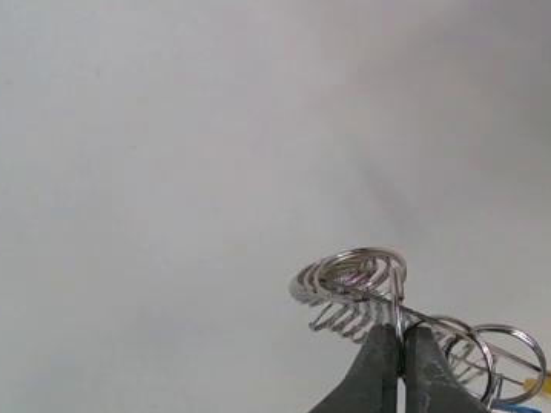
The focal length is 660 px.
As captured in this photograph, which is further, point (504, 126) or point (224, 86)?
point (224, 86)

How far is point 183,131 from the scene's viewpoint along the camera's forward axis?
1.542ft

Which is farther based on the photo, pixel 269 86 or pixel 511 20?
pixel 269 86

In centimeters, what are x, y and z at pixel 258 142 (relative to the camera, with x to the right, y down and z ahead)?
(-0.9, -4.1, 44.7)

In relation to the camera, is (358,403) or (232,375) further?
(232,375)

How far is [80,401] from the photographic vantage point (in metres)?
0.41

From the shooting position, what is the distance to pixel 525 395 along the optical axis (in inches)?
12.63

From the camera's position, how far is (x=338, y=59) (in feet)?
1.48

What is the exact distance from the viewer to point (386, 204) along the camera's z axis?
39.8cm

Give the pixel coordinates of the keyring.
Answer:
[355, 290]

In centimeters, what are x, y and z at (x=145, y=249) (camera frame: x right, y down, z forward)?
(-7.9, 2.8, 44.3)

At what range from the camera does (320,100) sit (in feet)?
1.46

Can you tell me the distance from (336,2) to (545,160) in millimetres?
189

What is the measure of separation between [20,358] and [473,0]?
36.9cm

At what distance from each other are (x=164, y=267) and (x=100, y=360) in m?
0.07

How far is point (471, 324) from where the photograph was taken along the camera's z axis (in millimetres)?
350

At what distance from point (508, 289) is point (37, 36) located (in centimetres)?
39.8

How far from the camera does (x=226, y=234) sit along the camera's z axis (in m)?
0.43
